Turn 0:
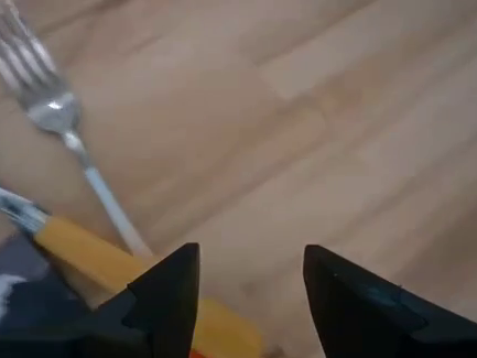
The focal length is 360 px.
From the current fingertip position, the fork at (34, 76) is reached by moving 9.5 centimetres left, 5.4 centimetres up and 7.1 centimetres forward.
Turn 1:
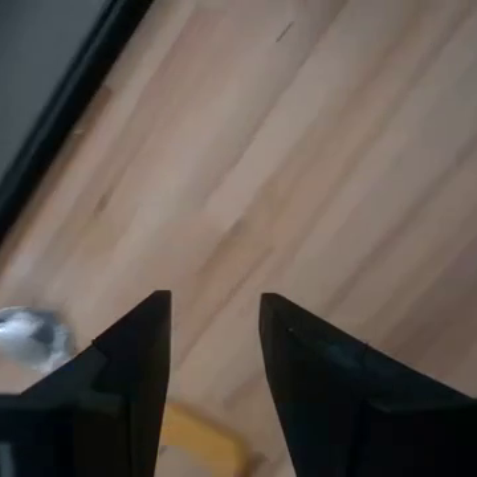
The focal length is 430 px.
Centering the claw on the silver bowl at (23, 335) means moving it 11.9 centimetres left and 10.3 centimetres down.
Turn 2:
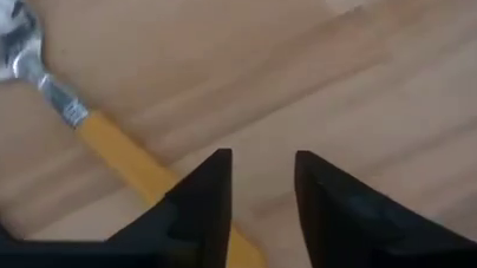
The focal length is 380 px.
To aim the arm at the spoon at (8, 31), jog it 10.5 centimetres left and 3.0 centimetres up.
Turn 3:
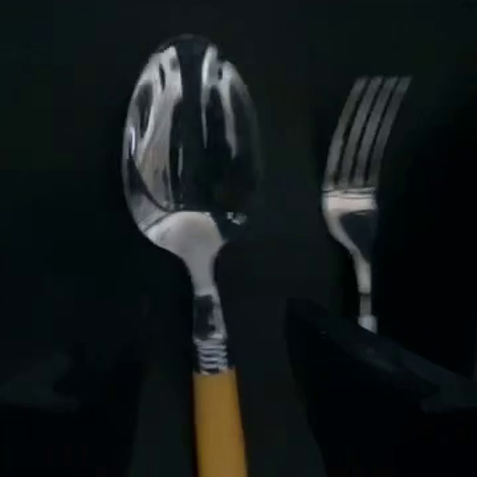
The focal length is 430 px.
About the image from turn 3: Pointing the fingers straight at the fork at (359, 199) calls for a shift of 5.3 centimetres right and 1.8 centimetres up.
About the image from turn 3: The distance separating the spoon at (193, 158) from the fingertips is 5.2 centimetres.
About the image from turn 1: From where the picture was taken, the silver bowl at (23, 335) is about 29.0 centimetres away.
